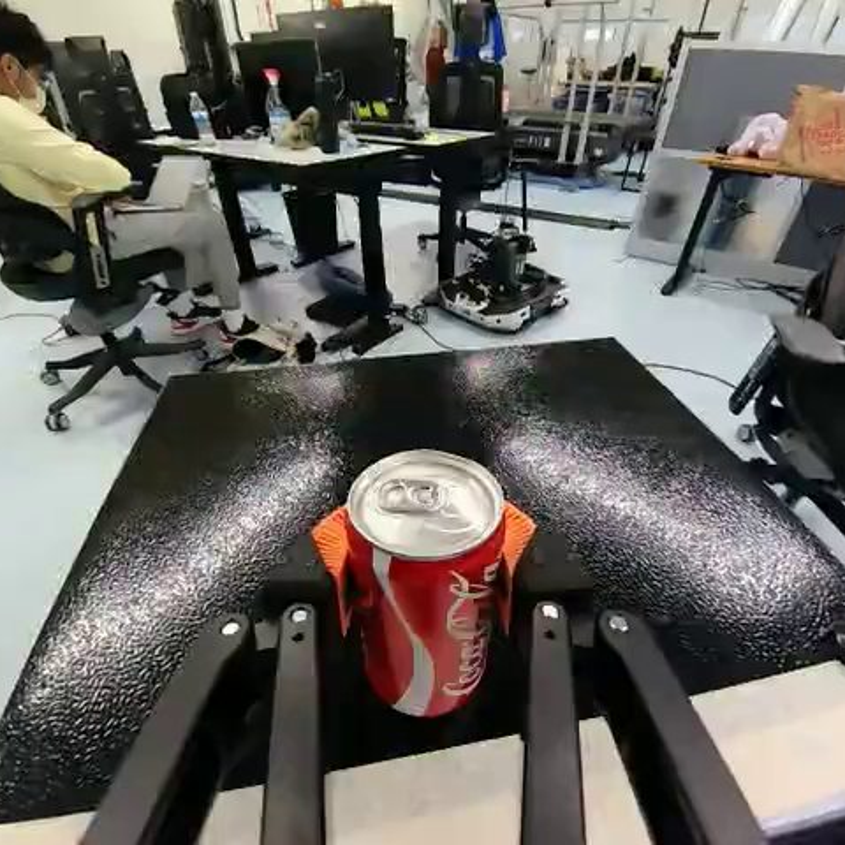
1. Am I right that the red drink can is wider than 3 centimeters?
1: No
2: Yes
2
2. How long do you think the red drink can is?
1: 21.2 centimeters
2: 10.8 centimeters
2
3. How far away does the red drink can sit from the point where this was shot?
1: 13.4 centimeters
2: 9.1 centimeters
1
